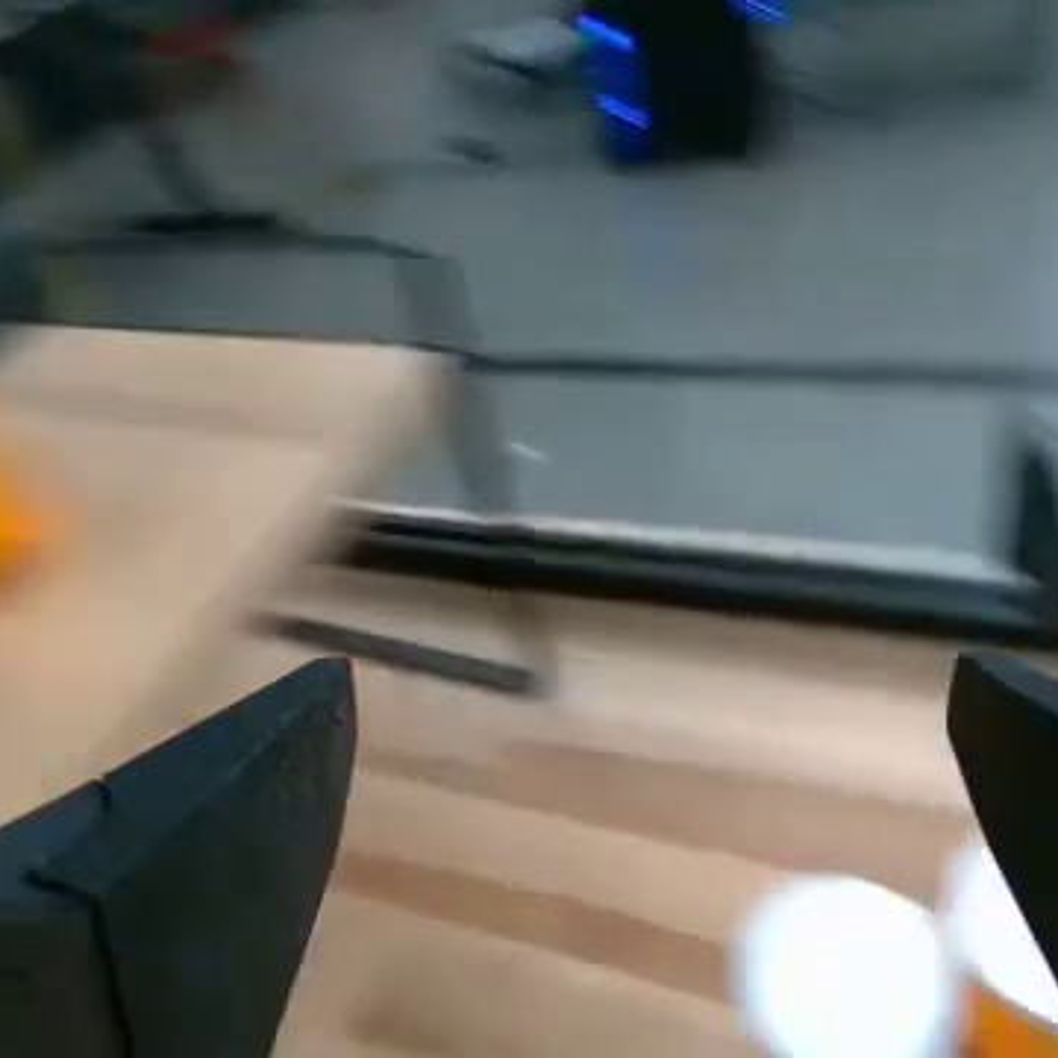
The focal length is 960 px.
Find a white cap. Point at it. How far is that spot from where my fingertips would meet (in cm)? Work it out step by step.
Where the fingertips would meet: pixel (670, 692), depth ≈ 10.9 cm
White cap: pixel (836, 965), depth ≈ 21.3 cm
Forward = object depth - fingertip depth = 21.3 - 10.9 = 10.4 cm
Right of the fingertips ≈ 4.7 cm
Down from the fingertips ≈ 7.9 cm
Straight-line distance = √(forward² + right² + down²) = √(10.4² + 4.7² + 7.9²) = 13.9 cm
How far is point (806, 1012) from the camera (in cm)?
20.7
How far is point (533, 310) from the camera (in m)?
2.361
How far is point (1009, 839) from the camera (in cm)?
9.4
